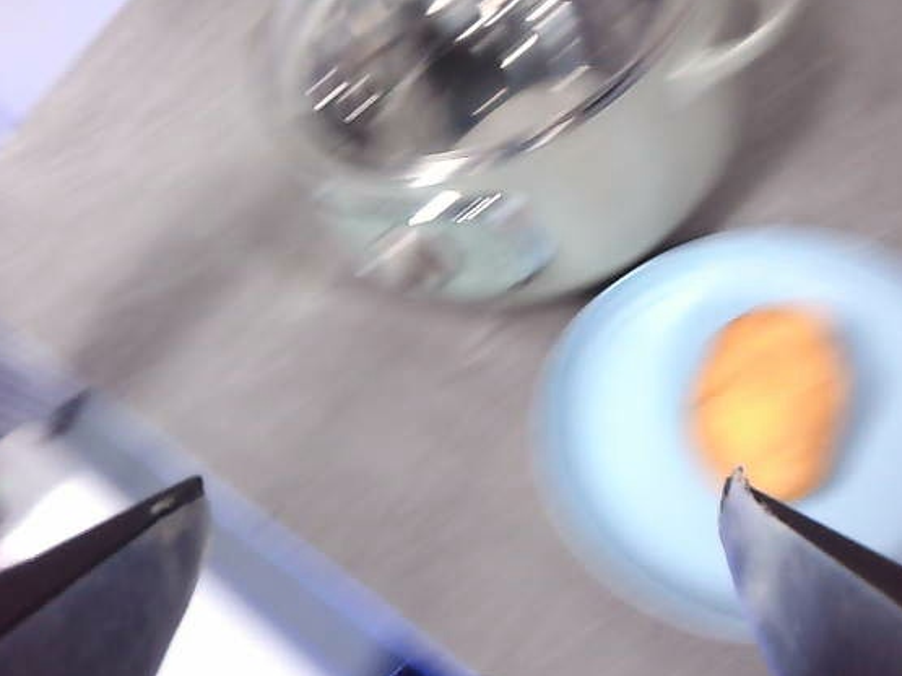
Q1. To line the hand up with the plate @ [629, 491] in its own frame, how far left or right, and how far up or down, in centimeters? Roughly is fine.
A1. 8 centimeters right; 12 centimeters down

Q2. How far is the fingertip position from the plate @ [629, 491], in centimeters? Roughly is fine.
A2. 25 centimeters

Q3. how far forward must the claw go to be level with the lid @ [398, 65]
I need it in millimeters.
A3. 400 millimeters

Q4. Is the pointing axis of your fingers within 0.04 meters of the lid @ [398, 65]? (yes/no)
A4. no

